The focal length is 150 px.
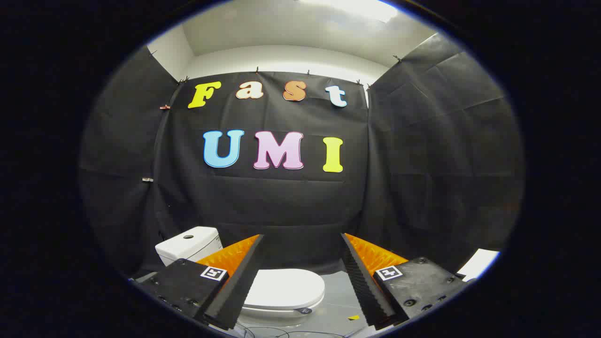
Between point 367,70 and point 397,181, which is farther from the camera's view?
point 367,70

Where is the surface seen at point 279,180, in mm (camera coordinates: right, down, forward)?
(-174, 41, 1062)

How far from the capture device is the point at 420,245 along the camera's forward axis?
65.1cm

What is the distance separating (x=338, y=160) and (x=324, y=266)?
3.557 ft

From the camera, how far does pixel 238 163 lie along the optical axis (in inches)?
39.31

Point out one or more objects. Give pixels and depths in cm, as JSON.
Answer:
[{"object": "closed toilet lid", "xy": [285, 287], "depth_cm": 50.1}]

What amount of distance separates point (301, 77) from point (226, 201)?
1.57 metres

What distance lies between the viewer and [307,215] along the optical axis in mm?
1096

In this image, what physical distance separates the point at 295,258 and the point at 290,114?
4.460 feet

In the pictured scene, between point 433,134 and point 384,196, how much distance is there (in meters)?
0.67

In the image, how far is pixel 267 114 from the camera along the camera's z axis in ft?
3.80

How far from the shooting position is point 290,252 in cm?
105.1

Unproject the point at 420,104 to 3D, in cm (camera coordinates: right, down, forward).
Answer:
(83.5, -58.0, 75.4)

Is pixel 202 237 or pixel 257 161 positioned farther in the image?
pixel 257 161

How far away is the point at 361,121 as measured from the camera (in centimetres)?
138.1

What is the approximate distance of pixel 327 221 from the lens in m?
1.14

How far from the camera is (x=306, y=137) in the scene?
1.20 meters
